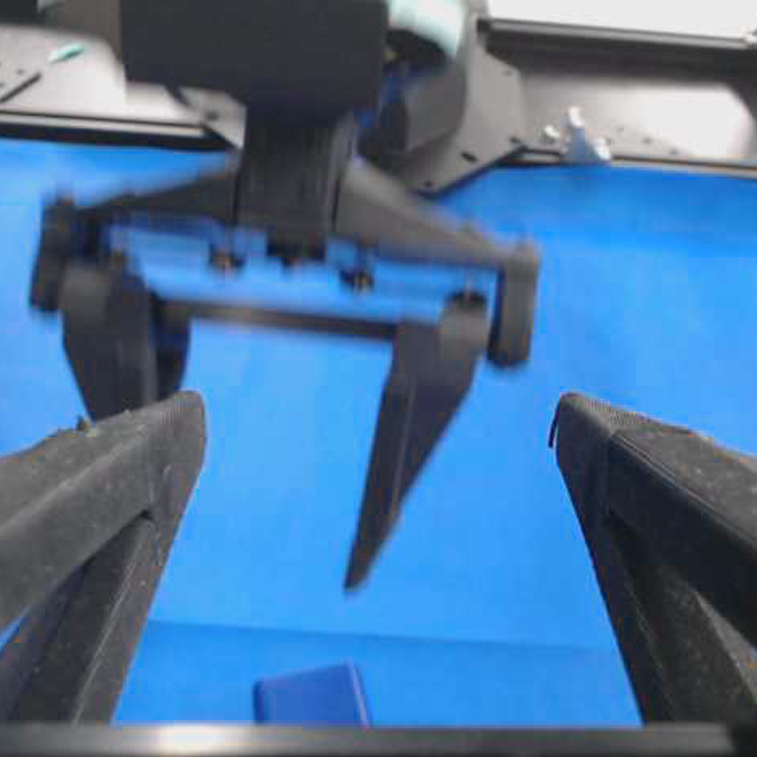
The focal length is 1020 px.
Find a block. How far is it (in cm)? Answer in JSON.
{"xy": [310, 693], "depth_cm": 37.7}
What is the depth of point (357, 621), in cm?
42.9
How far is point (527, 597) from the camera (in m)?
0.44
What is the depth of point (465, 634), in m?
0.43
